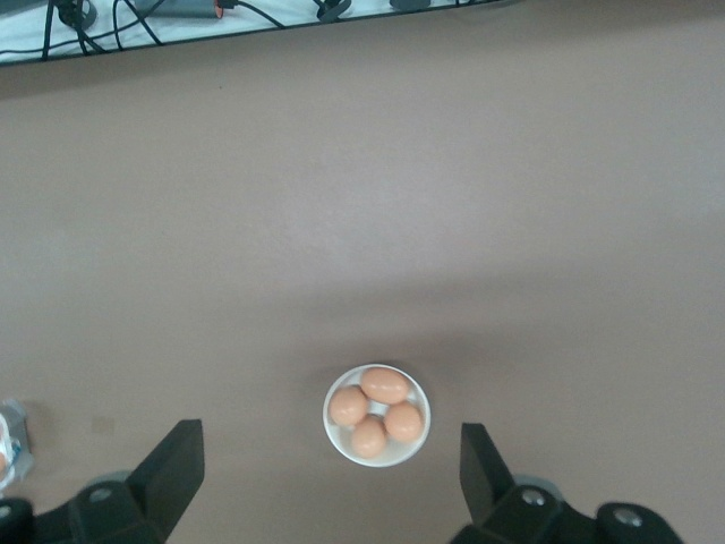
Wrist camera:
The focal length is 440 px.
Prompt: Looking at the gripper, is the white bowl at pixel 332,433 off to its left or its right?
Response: Looks like left.

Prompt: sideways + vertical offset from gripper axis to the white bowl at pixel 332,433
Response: Move 0.9 inches left and 6.4 inches down.

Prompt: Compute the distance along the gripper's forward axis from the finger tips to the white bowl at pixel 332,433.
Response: Still 12.7 inches.

